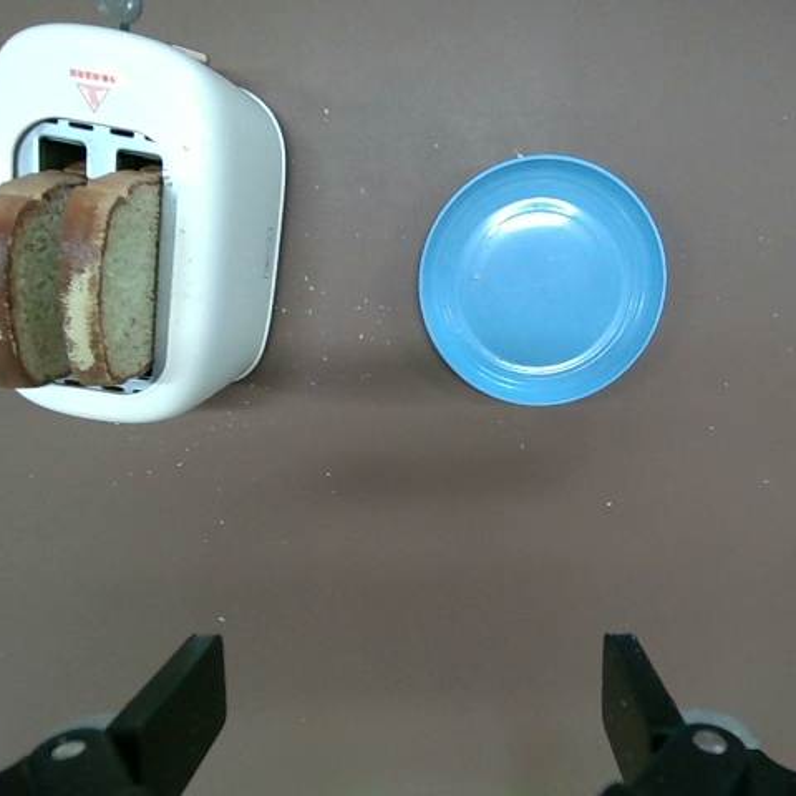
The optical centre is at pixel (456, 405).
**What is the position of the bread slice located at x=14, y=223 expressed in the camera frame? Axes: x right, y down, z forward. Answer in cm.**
-20.6, -8.5, 29.6

